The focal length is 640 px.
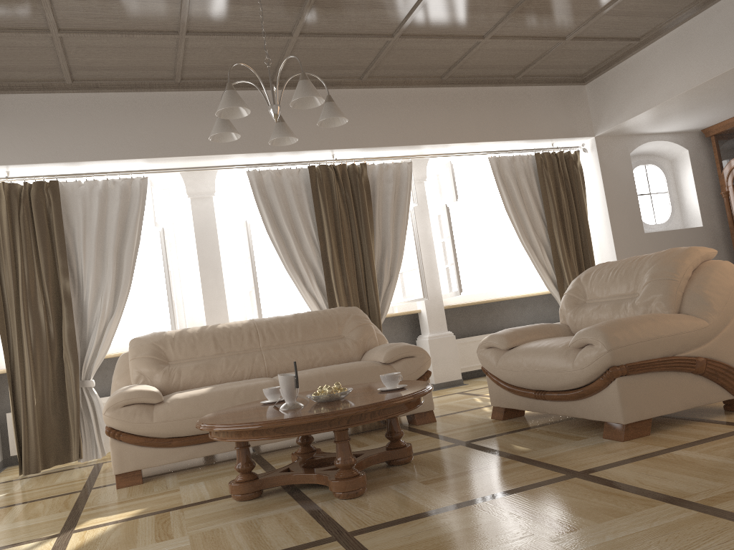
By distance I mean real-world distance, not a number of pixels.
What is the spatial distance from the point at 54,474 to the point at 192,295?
6.48ft

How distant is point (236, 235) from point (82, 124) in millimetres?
1760

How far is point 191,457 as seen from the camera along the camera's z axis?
382cm

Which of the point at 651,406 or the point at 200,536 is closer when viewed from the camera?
the point at 200,536

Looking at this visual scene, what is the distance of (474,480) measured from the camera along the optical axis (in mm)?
2702

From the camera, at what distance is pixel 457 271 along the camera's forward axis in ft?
20.5

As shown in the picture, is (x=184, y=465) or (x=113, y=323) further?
(x=113, y=323)

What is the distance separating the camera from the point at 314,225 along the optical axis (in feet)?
18.6

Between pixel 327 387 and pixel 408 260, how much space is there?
12.6 feet

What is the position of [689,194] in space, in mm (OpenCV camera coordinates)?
(3560, -889, 7008)

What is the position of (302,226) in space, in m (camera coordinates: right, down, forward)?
(-0.57, -0.43, 5.60)

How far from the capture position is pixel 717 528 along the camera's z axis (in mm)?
1816

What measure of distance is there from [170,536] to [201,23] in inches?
129

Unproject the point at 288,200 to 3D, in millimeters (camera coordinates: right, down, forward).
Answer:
(-697, -658, 5642)

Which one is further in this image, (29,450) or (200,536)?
(29,450)

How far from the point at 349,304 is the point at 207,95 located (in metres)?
2.13

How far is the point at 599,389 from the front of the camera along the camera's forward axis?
3.11 m

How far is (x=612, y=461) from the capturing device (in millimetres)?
2683

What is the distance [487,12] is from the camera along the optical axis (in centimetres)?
476

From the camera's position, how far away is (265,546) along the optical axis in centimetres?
225

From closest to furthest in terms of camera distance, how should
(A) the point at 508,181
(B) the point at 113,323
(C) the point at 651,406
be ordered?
(C) the point at 651,406
(B) the point at 113,323
(A) the point at 508,181

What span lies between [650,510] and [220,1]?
12.2 feet

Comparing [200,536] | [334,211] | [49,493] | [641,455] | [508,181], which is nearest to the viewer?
[200,536]
